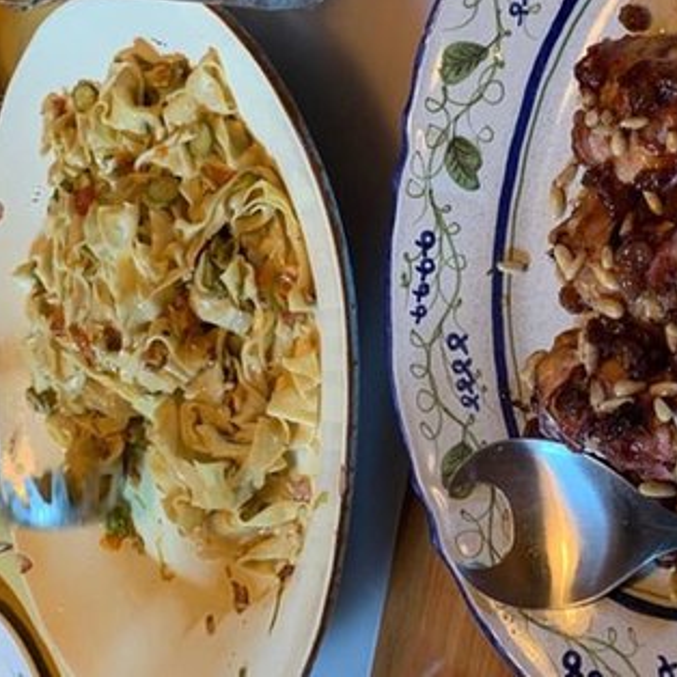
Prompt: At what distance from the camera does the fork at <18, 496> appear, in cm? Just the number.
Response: 111.9

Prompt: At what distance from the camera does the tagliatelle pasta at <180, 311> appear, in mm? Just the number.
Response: 1005

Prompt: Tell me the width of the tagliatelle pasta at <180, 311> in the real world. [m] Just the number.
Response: 0.143

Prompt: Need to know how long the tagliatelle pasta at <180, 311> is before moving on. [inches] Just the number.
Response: 11.0

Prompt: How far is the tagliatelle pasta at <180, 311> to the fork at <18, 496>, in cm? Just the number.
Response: 18.8

